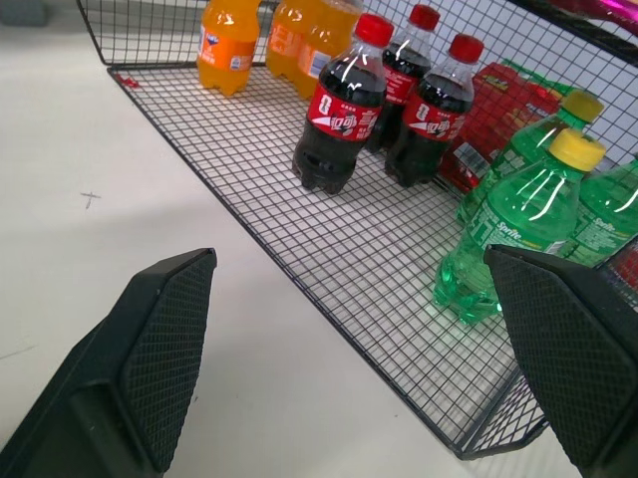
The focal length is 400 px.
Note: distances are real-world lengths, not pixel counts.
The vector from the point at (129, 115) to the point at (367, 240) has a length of 26.0 cm.
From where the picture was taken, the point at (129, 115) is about 38.0 cm away.
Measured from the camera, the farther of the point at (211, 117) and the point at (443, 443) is the point at (211, 117).
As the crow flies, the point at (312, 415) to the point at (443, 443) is 8.8 cm.
